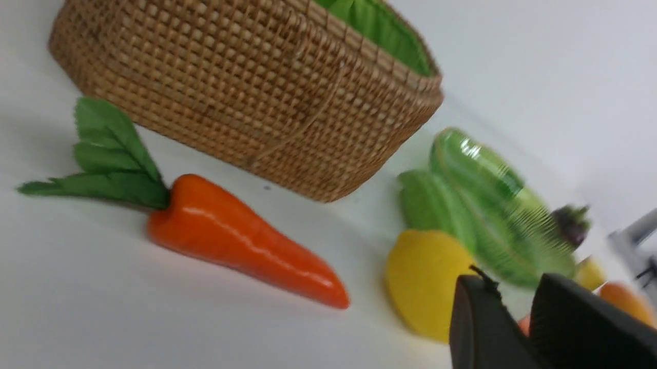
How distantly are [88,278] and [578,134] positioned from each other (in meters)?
0.910

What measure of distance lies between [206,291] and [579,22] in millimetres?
747

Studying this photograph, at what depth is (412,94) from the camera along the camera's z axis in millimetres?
319

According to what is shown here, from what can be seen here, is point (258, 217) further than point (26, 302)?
Yes

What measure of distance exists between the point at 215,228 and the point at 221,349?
0.210ft

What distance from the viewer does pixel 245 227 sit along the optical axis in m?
0.260

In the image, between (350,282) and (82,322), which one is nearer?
(82,322)

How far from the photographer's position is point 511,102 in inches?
32.90

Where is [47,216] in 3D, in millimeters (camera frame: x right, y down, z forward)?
(-138, 13, 227)

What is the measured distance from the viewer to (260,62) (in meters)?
0.279

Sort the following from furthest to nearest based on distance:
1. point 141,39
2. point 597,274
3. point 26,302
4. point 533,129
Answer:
1. point 533,129
2. point 597,274
3. point 141,39
4. point 26,302

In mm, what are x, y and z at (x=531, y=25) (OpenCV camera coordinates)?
(318, -263, 742)

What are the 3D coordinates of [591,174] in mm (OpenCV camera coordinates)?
(541, -33, 973)

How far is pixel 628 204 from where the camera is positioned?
1049 millimetres

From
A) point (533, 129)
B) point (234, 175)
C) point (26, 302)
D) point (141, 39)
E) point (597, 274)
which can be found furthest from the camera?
point (533, 129)

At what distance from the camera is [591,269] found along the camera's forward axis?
0.622 m

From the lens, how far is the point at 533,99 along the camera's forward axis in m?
0.834

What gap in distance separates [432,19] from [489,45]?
0.367 ft

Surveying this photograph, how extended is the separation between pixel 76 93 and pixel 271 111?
0.121 m

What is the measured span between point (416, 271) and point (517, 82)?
598 mm

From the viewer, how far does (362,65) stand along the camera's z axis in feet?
0.963

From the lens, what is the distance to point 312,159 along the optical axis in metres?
0.335

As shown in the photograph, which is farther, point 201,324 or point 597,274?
point 597,274
